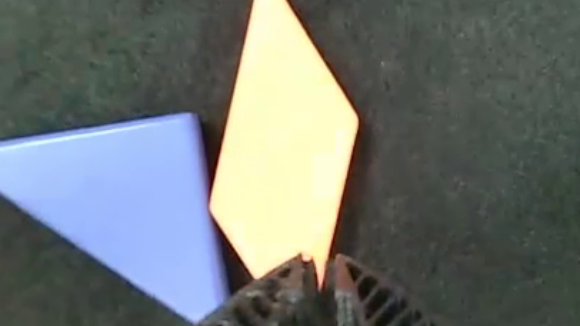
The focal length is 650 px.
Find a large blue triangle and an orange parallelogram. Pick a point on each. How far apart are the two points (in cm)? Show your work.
Large blue triangle: at (119, 188), depth ~ 13.4 cm
Orange parallelogram: at (293, 123), depth ~ 13.5 cm
Offset in the image plane ~ 3.8 cm
Depth offset = 13.5 - 13.4 = 0.1 cm
Distance = sqrt(offset in the image plane**2 + depth offset**2) = sqrt(3.8**2 + 0.1**2) = 3.8 cm
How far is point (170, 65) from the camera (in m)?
0.14
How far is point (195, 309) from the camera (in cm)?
13.7
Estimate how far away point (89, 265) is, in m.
0.14
